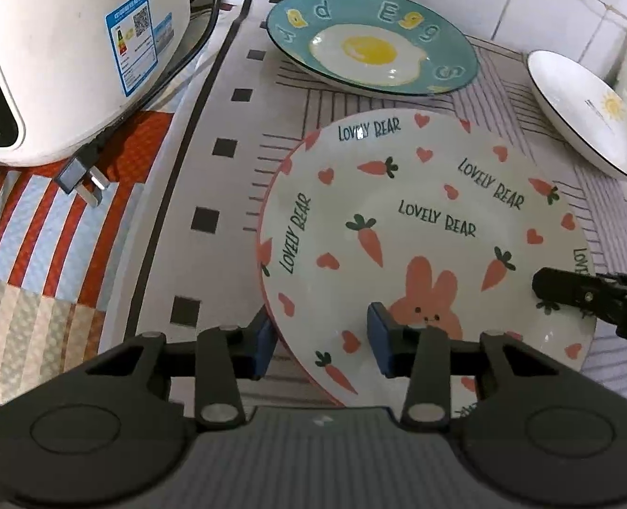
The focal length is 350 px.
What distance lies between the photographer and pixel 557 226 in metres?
0.184

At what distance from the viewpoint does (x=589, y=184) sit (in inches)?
10.70

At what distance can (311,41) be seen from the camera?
0.995 feet

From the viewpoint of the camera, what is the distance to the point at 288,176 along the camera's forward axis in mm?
168

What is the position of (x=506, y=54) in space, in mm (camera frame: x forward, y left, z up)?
(350, -247, 253)

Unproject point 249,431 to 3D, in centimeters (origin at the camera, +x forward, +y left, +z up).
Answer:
(5.9, 1.2, -3.3)

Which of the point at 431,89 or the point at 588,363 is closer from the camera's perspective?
the point at 588,363

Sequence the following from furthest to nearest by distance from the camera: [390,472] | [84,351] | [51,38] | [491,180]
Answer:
[491,180] → [84,351] → [51,38] → [390,472]

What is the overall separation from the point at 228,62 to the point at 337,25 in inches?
5.16

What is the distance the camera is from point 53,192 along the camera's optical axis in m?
0.210

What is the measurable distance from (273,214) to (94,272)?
0.127 metres

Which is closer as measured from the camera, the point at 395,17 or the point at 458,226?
the point at 458,226

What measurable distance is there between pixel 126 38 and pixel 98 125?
0.062 meters

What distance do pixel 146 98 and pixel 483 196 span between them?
0.245 m

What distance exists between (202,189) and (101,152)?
0.265ft

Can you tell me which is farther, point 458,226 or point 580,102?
point 580,102

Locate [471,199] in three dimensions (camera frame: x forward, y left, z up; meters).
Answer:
(0.199, -0.096, 0.033)

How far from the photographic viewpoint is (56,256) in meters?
0.192

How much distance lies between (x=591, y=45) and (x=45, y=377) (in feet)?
2.274

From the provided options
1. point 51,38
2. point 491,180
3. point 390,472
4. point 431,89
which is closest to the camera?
point 390,472

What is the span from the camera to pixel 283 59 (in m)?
0.287

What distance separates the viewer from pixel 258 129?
0.817 ft

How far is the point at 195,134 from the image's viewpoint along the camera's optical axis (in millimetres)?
241
